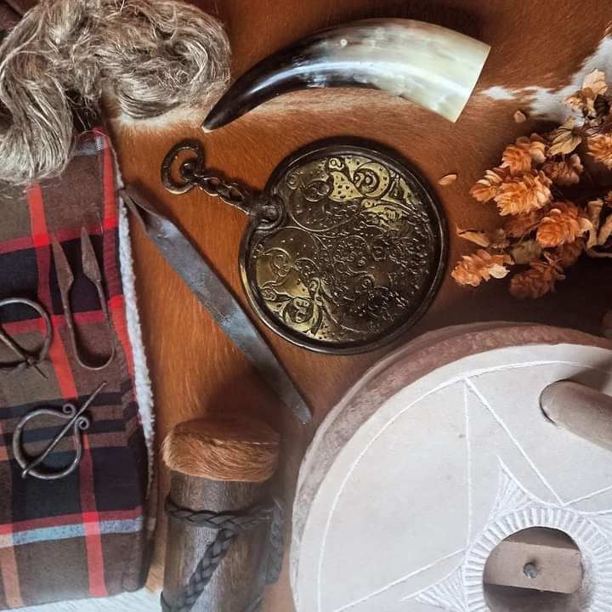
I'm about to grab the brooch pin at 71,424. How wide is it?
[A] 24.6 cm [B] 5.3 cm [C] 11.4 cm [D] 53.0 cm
B
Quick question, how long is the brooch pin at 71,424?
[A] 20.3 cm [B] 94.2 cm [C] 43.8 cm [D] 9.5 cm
D
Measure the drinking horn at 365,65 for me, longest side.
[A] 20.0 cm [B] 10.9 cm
A
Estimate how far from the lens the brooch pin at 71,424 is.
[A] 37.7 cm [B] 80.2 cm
B
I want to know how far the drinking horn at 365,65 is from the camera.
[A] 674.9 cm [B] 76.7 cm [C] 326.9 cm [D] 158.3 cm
B
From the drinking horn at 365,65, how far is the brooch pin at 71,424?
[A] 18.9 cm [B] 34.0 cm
B
